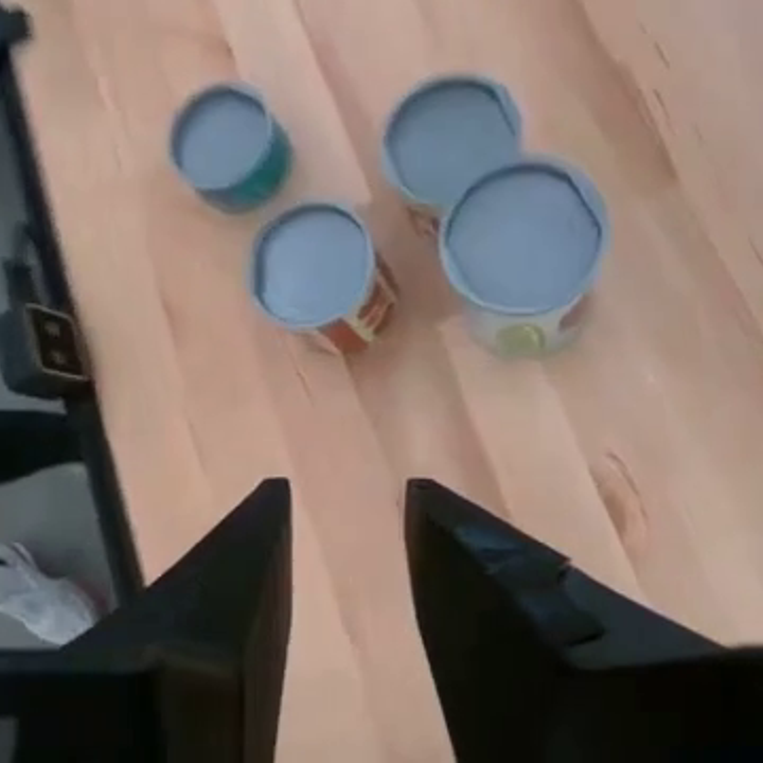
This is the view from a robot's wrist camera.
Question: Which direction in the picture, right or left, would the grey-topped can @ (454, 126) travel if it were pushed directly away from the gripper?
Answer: right

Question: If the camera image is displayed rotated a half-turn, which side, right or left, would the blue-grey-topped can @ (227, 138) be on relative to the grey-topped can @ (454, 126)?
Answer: right

